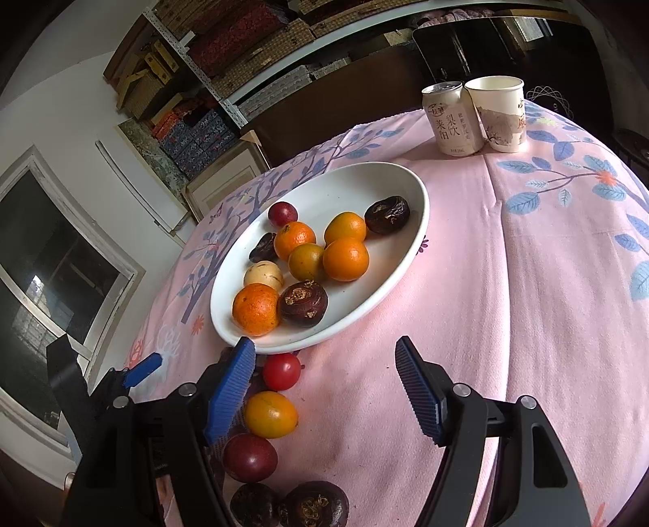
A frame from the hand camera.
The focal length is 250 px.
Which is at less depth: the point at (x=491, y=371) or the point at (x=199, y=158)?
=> the point at (x=491, y=371)
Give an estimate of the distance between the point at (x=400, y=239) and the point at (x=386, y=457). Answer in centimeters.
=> 17.0 cm
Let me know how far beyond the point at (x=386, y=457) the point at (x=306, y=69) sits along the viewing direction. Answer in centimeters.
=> 71.8 cm
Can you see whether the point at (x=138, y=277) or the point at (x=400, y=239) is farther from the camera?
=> the point at (x=138, y=277)
